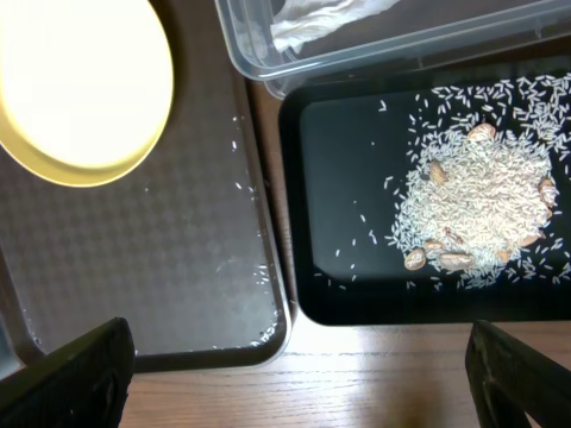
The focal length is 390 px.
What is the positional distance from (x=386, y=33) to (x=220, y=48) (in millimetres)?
132

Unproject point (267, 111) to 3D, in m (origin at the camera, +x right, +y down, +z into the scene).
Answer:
(-0.015, -0.085, 0.321)

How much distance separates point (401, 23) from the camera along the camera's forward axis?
286 mm

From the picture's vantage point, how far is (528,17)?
0.631 feet

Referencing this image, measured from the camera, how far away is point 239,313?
0.364m

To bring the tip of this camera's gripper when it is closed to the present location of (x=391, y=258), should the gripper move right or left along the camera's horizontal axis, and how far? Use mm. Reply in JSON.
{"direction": "right", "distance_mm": 88}

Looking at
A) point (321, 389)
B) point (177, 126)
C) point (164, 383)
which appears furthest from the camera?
point (164, 383)

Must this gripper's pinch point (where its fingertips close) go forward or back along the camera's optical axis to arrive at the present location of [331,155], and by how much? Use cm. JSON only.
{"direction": "forward", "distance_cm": 22.3}

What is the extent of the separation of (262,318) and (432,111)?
0.232m

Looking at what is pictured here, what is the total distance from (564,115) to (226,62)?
0.263 m

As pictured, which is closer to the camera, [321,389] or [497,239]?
[497,239]

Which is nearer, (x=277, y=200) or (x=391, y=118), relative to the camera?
(x=391, y=118)

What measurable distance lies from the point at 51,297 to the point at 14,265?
4.9 cm

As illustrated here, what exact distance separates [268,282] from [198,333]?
3.58 inches

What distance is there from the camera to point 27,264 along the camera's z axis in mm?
392

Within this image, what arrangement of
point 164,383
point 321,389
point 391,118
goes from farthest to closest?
1. point 164,383
2. point 321,389
3. point 391,118

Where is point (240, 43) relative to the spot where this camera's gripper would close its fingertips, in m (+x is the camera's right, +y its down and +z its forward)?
(-0.027, -0.130, 0.120)

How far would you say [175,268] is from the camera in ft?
1.197

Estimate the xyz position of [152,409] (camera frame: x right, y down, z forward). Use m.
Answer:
(-0.139, 0.206, 0.408)

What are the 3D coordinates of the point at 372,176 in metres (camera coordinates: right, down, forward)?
(0.072, -0.031, 0.315)

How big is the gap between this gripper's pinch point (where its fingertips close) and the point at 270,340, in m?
0.282

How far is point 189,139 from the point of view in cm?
33.5

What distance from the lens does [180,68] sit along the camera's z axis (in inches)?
12.75

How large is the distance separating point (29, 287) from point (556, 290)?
491 mm

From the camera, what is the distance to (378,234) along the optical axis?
1.064ft

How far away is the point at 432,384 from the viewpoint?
347 millimetres

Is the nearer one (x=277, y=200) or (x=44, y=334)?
(x=277, y=200)
